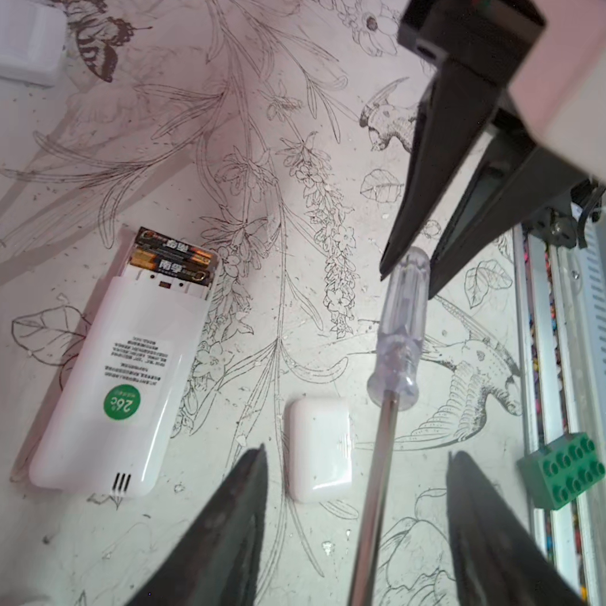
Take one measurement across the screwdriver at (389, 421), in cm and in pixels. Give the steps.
Actual span ≈ 9.8 cm
Endpoints: (376, 568), (405, 253)
Span in the image = sqrt((405 - 376)^2 + (568 - 253)^2) = 316 px
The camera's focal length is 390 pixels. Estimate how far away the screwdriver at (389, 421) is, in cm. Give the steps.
Depth = focal length * actual span / span in the image = 390 * 9.8 / 316 = 12.1 cm
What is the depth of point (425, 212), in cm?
14.5
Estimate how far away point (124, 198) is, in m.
0.250
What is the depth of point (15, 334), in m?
0.200
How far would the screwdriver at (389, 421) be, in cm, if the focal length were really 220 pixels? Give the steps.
Depth = focal length * actual span / span in the image = 220 * 9.8 / 316 = 6.8 cm
